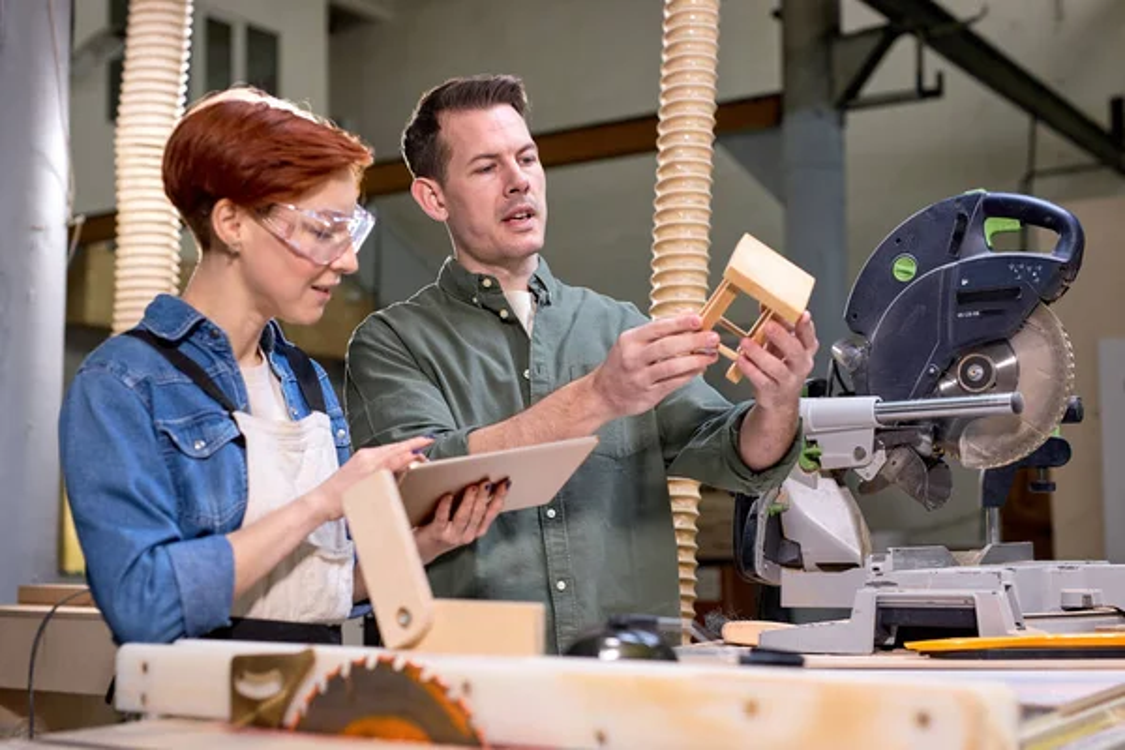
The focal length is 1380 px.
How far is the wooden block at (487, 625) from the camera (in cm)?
150.0
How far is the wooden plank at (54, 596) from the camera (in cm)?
398.6
